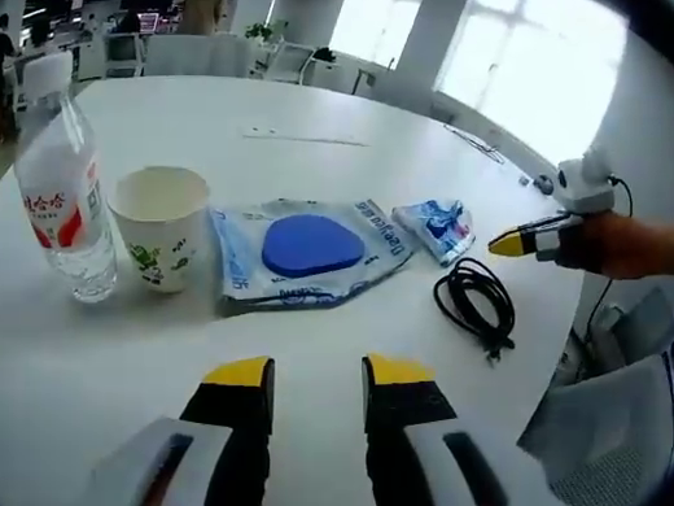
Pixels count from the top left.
* **depth to point (266, 65):** 214.5 cm
* **point (154, 196) camera range:** 16.4 cm
* **nearer of point (96, 348) and point (416, 17):** point (96, 348)
* **nearest pick (point (534, 144), point (430, 204)):** point (430, 204)
* **direct distance point (96, 348)–point (348, 253):** 23.8 cm
* **point (348, 253) depth from viewpoint:** 27.1 cm
